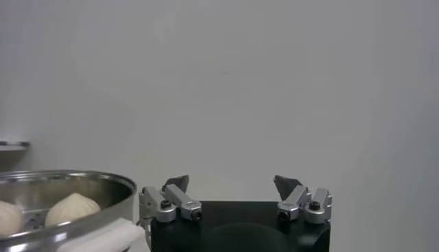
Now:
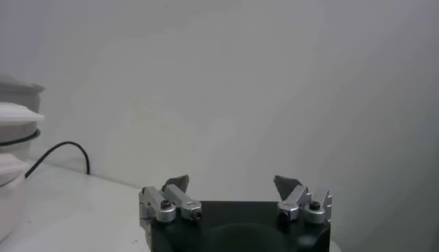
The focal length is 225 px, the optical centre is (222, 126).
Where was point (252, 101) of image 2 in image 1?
[333, 162]
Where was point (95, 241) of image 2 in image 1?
out of view
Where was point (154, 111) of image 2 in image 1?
[227, 179]
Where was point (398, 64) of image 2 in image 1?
out of view
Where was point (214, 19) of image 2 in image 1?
[278, 81]
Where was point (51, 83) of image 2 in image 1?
[129, 158]
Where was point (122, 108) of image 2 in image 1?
[195, 177]
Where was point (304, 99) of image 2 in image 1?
[399, 155]
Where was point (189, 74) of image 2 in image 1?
[259, 139]
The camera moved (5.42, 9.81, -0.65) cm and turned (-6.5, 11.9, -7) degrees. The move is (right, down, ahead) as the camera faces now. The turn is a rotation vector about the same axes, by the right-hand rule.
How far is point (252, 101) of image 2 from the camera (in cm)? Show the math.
Same point in image 1: (333, 162)
Lens distortion: small
With the camera's turn undone = (333, 162) rotated by (6.5, -11.9, 7) degrees = (275, 144)
Parallax in y = 144 - 101 = 43 px
Pixels from centre = 144 - 126 = 18 px
Depth = (focal length * move down - pixels from centre * move ahead) / parallax = (225 * 9.81 - 18 * (-0.65)) / 43 = (2207.25 - (-11.7)) / 43 = 2218.95 / 43 = 51.6 cm
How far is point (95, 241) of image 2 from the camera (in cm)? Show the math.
Same point in image 1: out of view, so can't triangulate
Depth ≈ 36.0 cm
